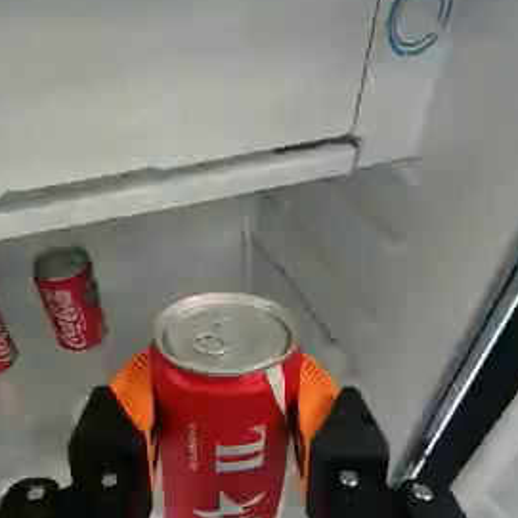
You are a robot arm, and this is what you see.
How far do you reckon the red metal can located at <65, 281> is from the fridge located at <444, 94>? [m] about 0.342 m
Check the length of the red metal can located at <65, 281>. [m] about 0.105 m
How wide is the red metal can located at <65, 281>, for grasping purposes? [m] about 0.052 m
